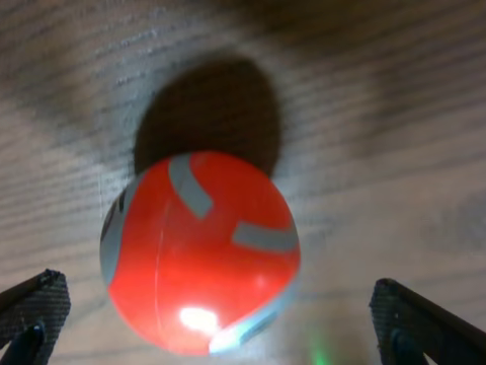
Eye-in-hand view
Query: To point the jaws dead-on at the red ball, how much should they move horizontally and vertically in the tool frame? A rough figure will do. Don't use digits.
Result: Zero centimetres left, two centimetres up
